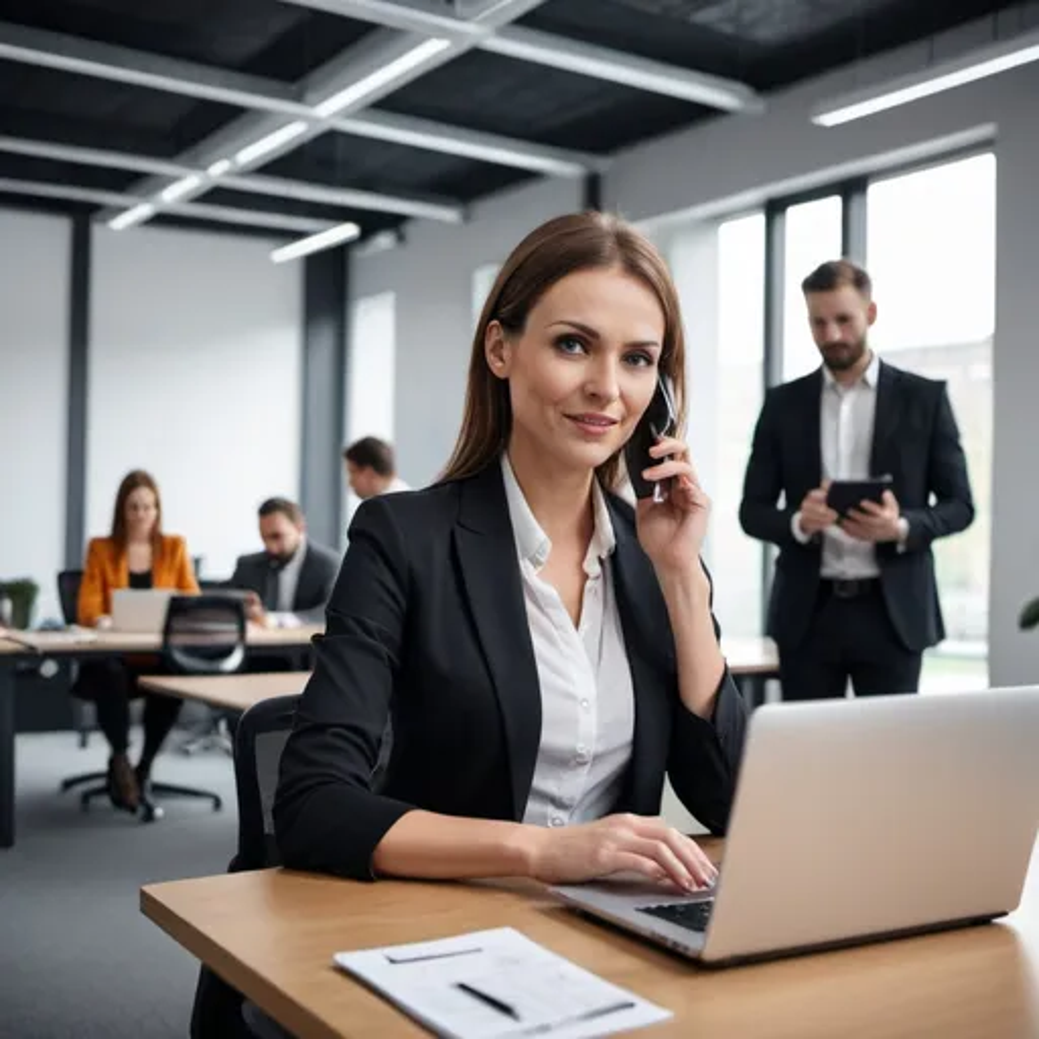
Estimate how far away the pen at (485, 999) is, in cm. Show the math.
Edge pixels: (456, 982), (519, 1016)
Real size parallel to the image plane ~ 5.3 cm
Size in pixels = sqrt((519 - 456)**2 + (1016 - 982)**2) = 72 px
Focal length ~ 1320 px
Depth = focal length * real size / size in pixels = 1320 * 5.3 / 72 = 97.2 cm
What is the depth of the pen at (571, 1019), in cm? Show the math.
Edge pixels: (522, 1034), (633, 1001)
Real size parallel to the image plane ~ 8.5 cm
Size in pixels = sqrt((633 - 522)**2 + (1034 - 1001)**2) = 116 px
Depth = focal length * real size / size in pixels = 1320 * 8.5 / 116 = 96.7 cm
